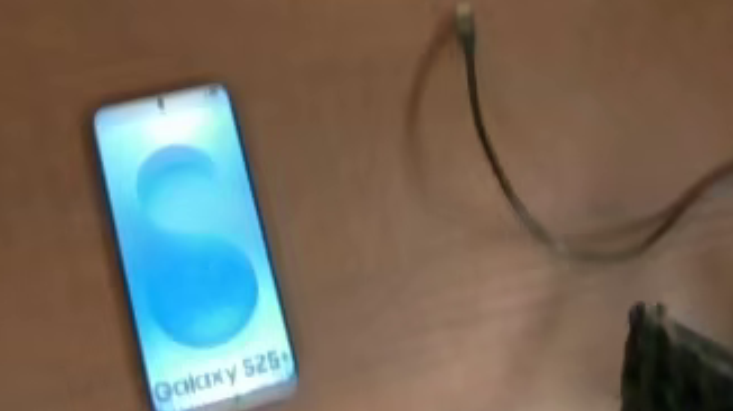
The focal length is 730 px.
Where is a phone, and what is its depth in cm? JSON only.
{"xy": [207, 315], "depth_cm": 36.6}
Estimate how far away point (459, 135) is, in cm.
42.1
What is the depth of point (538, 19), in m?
0.447
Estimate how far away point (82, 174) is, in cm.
37.8
